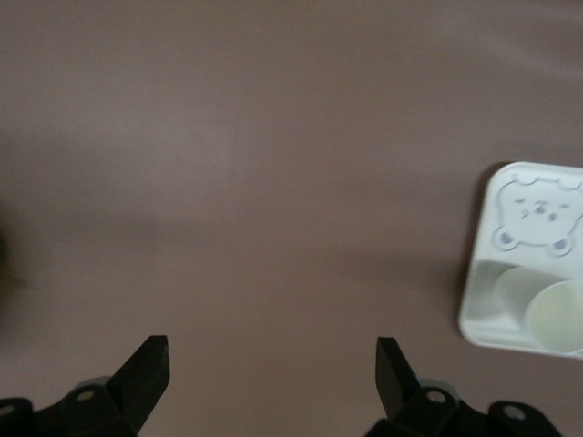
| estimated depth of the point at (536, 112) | 392 mm. |
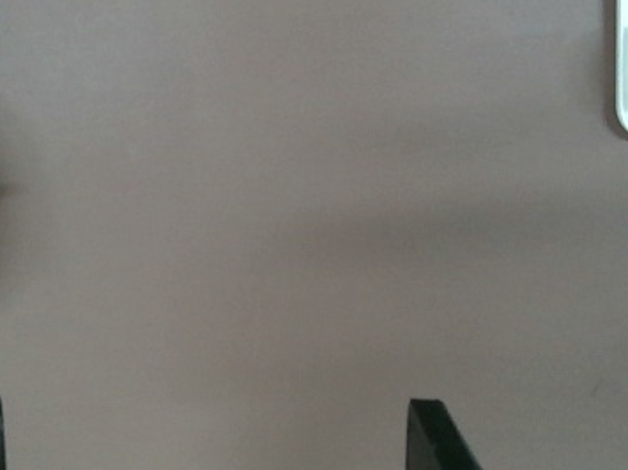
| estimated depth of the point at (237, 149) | 611 mm. |
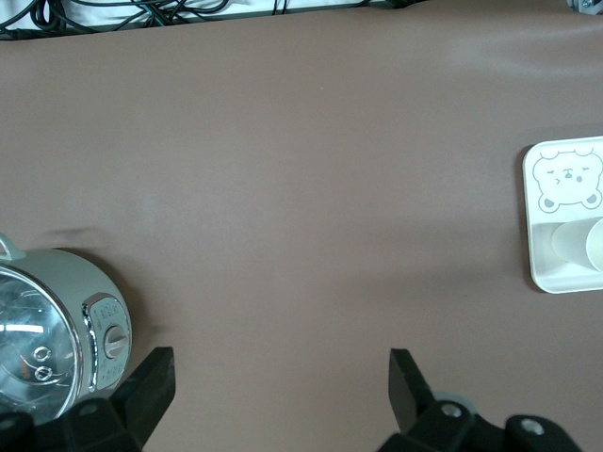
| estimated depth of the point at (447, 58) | 534 mm. |
